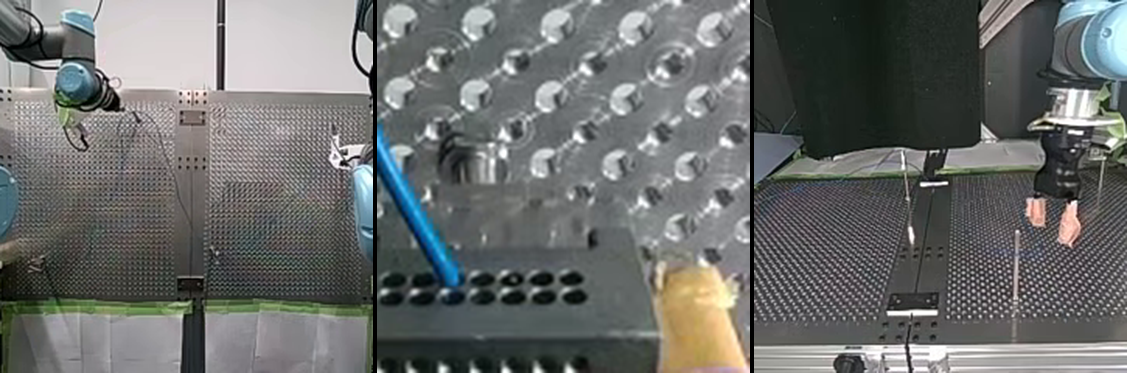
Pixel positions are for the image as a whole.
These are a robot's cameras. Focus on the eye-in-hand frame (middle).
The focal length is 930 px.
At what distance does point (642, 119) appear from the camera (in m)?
0.252

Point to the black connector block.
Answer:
(484, 302)

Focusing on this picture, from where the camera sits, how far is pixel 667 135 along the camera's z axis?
10.07 inches

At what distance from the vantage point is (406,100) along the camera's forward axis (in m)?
0.243

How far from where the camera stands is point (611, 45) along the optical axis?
24.0 centimetres

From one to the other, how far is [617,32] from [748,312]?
0.101m

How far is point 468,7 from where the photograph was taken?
0.231 meters

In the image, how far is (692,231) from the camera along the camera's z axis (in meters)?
0.273

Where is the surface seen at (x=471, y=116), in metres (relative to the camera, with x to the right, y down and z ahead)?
(-0.024, -0.019, 0.246)

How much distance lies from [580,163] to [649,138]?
0.019 metres

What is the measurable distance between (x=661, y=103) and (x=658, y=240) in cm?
4.3

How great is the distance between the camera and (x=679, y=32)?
0.241 m

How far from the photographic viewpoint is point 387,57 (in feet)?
0.771

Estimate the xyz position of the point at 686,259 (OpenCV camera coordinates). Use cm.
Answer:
(3.5, 2.1, 27.7)
